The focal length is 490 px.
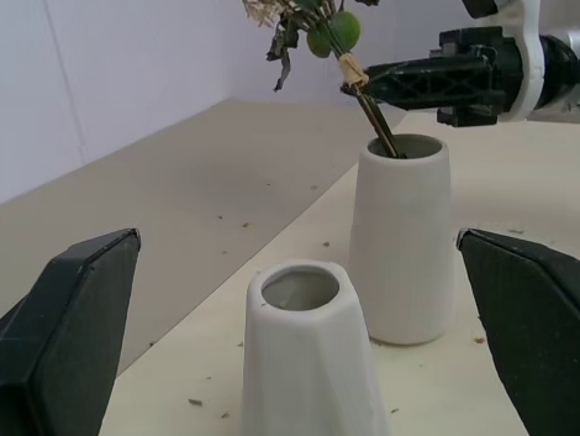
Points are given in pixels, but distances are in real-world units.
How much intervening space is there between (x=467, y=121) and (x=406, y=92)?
55 millimetres

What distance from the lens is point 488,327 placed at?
0.097 m

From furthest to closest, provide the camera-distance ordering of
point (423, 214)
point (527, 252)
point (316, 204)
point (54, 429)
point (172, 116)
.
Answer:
1. point (172, 116)
2. point (316, 204)
3. point (423, 214)
4. point (527, 252)
5. point (54, 429)

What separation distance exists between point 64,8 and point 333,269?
0.629m

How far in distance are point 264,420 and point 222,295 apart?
0.225 metres

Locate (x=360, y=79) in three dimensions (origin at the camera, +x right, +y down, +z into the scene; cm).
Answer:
(4.4, -8.6, 30.3)

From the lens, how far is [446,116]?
13.42 inches

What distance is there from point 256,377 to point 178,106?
2.423 feet

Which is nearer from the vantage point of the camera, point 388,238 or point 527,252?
point 527,252

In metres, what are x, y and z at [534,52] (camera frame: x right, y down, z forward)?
(0.156, -0.106, 0.318)

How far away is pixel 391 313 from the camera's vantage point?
334 millimetres

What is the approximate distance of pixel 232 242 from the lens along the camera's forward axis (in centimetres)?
48.5

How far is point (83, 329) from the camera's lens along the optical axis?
7.1 centimetres

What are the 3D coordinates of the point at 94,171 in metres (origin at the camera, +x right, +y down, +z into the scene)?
(-0.289, -0.069, 0.695)

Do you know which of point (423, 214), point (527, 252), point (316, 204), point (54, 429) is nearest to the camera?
point (54, 429)

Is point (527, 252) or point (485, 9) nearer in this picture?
point (527, 252)

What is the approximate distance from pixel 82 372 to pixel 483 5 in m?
0.342

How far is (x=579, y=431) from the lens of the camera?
7.2 cm

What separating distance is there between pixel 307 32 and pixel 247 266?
215mm

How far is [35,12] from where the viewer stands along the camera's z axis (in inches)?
23.56

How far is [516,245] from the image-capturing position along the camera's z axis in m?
0.089

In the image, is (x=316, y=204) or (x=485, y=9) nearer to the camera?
(x=485, y=9)

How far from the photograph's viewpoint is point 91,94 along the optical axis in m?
0.695
